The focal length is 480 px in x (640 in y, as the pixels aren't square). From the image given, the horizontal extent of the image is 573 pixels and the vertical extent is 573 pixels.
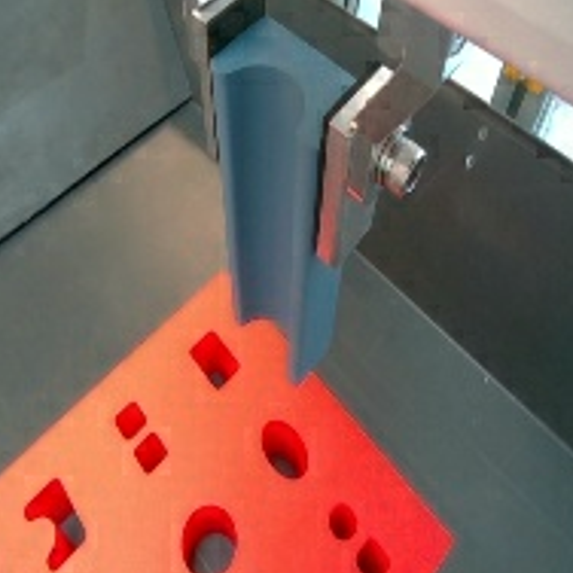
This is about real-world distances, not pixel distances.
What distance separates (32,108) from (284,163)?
1.416ft

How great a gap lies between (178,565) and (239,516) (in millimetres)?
43

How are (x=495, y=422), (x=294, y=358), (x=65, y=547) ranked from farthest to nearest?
1. (x=495, y=422)
2. (x=65, y=547)
3. (x=294, y=358)

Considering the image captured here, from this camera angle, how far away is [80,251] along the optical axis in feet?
1.497

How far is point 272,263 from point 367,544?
7.73 inches

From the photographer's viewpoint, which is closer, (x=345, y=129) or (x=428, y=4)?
(x=428, y=4)

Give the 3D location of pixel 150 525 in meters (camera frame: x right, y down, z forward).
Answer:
(-0.087, 0.115, 0.300)

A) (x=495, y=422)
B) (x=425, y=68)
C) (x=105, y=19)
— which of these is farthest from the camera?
(x=105, y=19)

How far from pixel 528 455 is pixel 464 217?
0.152m

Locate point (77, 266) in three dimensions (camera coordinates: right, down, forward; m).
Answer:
(-0.202, -0.014, 0.448)

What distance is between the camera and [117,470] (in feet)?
1.030

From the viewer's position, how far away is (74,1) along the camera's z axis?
1.596 feet

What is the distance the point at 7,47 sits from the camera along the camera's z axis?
0.454 meters

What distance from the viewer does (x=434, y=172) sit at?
38.1 centimetres

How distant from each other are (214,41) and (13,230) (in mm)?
419

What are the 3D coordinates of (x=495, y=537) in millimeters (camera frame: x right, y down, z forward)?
(154, 139, 359)

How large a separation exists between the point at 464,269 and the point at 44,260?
38.5 cm

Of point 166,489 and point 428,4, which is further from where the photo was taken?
point 166,489

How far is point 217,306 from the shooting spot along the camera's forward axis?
37.8 cm

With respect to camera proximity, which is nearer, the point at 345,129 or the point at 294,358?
the point at 345,129

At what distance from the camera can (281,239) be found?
16.0cm

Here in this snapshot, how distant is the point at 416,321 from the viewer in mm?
443

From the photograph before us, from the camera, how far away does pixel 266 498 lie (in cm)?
31.3
